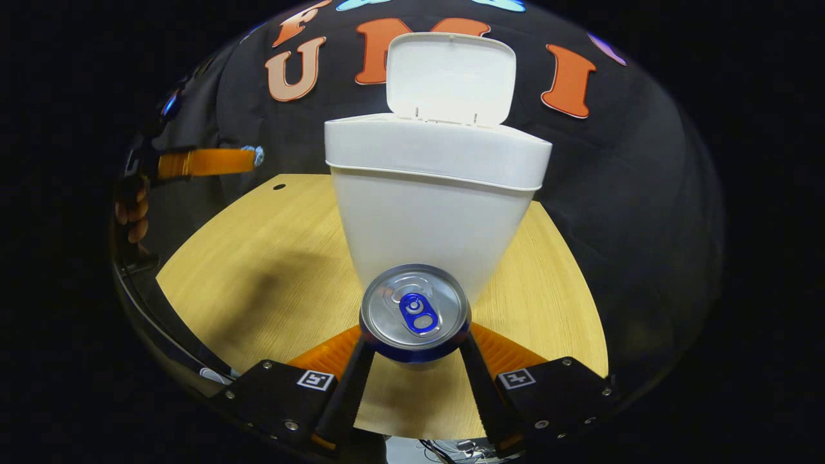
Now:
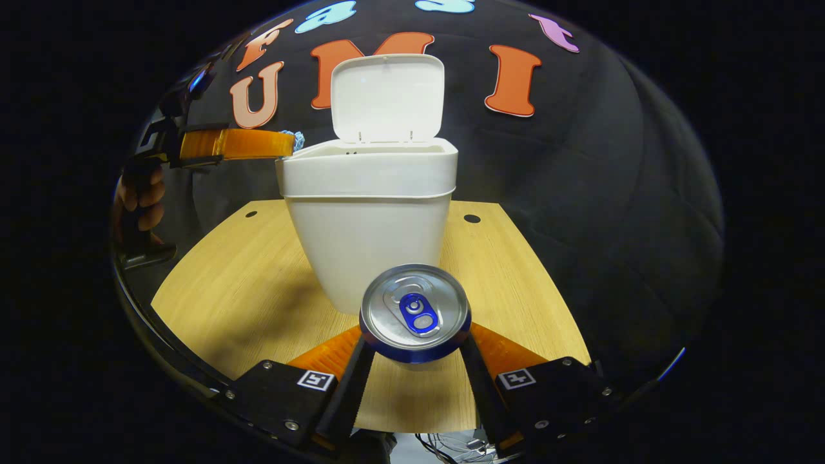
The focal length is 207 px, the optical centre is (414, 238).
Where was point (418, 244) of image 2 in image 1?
[488, 240]
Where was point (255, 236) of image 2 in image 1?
[281, 210]
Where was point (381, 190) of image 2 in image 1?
[464, 171]
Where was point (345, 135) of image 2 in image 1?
[399, 109]
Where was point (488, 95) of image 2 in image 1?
[545, 91]
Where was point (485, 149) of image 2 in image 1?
hidden
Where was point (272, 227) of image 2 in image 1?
[301, 201]
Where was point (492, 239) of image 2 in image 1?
[534, 238]
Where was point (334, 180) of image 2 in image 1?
[406, 150]
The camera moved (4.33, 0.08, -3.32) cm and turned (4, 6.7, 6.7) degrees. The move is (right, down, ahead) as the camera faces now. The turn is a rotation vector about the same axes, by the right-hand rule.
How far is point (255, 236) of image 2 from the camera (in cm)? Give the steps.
Match in image 1: (281, 210)
Lens distortion: too large to triangulate
Estimated depth ≈ 51.5 cm
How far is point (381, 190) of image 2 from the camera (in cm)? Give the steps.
Match in image 1: (464, 171)
Lens distortion: too large to triangulate
Estimated depth ≈ 18.1 cm
